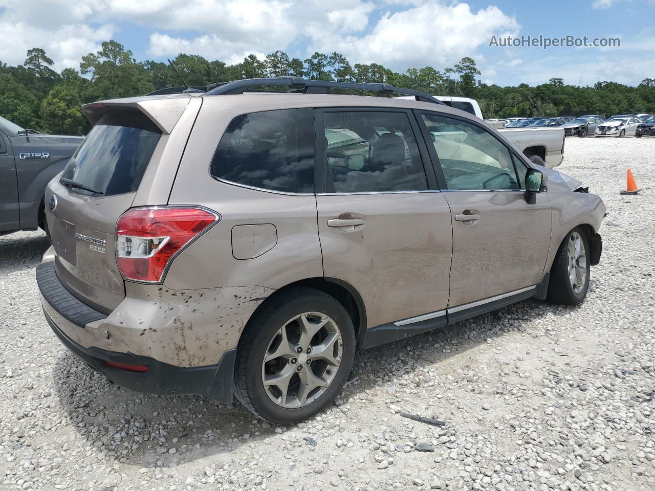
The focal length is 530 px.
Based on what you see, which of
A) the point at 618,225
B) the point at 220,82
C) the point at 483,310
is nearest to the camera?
the point at 220,82

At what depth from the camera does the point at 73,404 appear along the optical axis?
333cm

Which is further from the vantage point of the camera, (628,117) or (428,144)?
(628,117)

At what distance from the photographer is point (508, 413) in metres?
3.21

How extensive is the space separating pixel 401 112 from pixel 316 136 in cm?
79

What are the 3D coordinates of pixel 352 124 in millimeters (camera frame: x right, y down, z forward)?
(159, -758, 3314)

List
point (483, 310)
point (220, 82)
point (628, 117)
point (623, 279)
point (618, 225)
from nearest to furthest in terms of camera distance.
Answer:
point (220, 82) < point (483, 310) < point (623, 279) < point (618, 225) < point (628, 117)

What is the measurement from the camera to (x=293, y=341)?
299 cm

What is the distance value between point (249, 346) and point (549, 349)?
2522 mm

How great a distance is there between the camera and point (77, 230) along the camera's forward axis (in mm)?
2828

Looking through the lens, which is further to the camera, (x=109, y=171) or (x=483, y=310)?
(x=483, y=310)

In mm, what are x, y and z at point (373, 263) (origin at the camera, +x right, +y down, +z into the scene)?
(276, 105, 3154)

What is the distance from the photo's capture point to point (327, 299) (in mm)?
2984

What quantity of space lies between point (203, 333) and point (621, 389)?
2723 mm

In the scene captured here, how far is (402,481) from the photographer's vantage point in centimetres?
263

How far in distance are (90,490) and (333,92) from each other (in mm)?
2640

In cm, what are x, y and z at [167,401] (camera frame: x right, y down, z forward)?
(-102, 99, 338)

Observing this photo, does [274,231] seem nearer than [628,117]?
Yes

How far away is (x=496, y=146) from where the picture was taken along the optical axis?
4.16 m

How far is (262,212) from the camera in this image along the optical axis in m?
2.71

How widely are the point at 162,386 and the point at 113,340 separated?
324 millimetres

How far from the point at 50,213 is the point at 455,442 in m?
2.76

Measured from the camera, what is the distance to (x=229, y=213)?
8.53 feet
